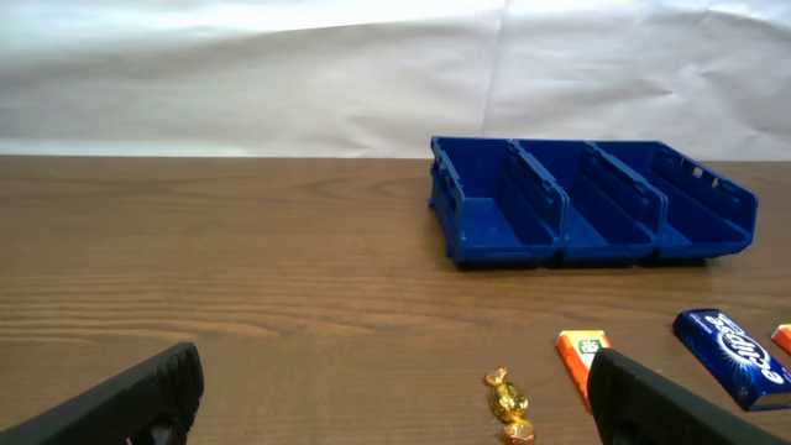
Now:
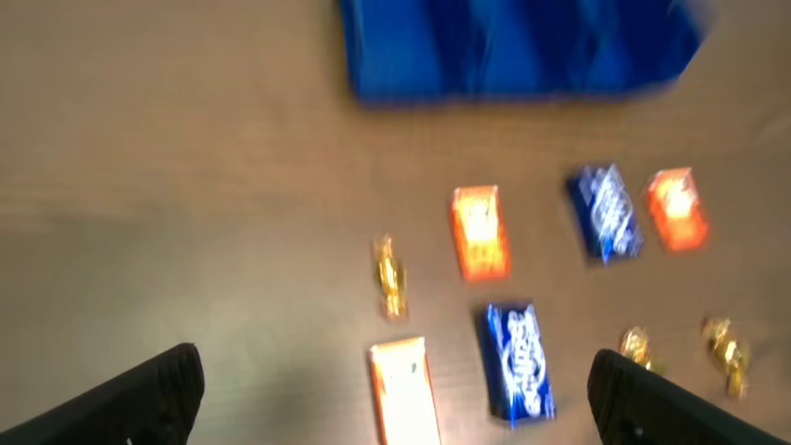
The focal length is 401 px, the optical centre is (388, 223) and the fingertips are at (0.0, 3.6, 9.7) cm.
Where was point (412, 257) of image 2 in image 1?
[528, 394]
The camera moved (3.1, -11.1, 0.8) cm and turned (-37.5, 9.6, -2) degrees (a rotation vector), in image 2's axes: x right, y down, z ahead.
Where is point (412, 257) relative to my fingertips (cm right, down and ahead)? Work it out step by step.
Match in image 1: (528, 394)
Lens distortion: small
Corrected for the turn = (528, 394) rotated by (37.5, -9.6, 2) degrees = (448, 121)
Parallax in y = 121 - 257 = -136 px
Pixels from centre = 121 - 223 = -102 px
Depth = (focal length * move down - pixels from centre * move ahead) / parallax = (401 * (-11.1) - (-102) * 0.8) / (-136) = (-4451.1 - (-81.6)) / (-136) = -4369.5 / (-136) = 32.1 cm
Right of the camera = (x - centre x) * depth / focal length = (412 - 388) * 32.1 / 401 = 1.9 cm
Down from the camera = (y - centre y) * depth / focal length = (257 - 223) * 32.1 / 401 = 2.7 cm
From the fingertips = (right, down, depth) - fingertips = (1.9, 2.7, 32.1) - (0.0, 3.6, 9.7) = (1.9, -0.9, 22.4) cm
Between the fingers? no
